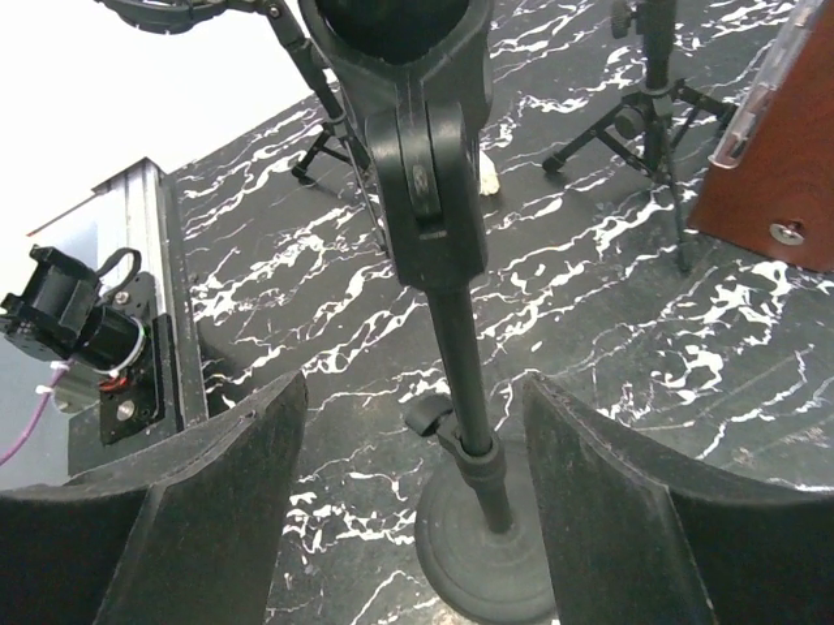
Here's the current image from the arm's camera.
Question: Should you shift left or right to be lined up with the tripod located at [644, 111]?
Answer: Right

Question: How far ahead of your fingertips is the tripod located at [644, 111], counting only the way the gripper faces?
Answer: 257 mm

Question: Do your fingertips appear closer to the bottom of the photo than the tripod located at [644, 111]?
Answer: Yes

